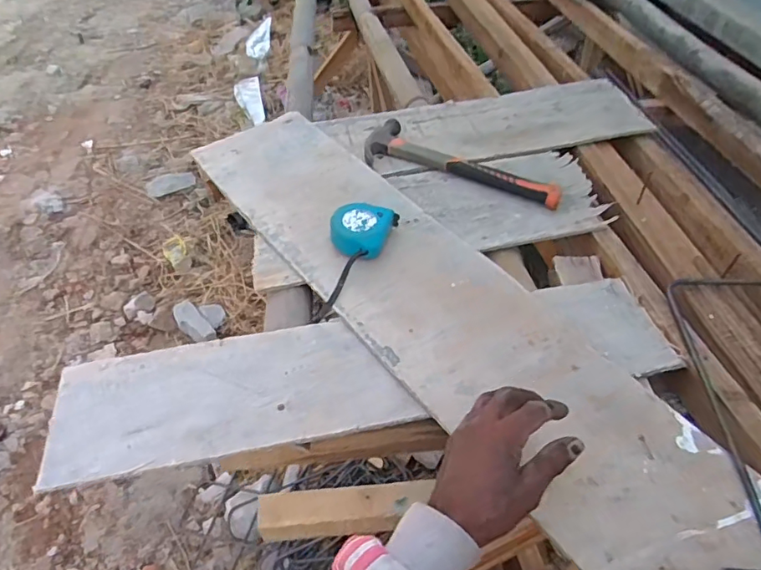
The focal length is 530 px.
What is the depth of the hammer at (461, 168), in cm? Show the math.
Opposite edges: (364, 143), (561, 190)
Physical size across the view ≈ 32.0 cm
Size in pixels = √((561 - 364)² + (190 - 143)²) = 203 px
Depth = focal length × physical size / size in pixels = 530 × 32.0 / 203 = 83.5 cm
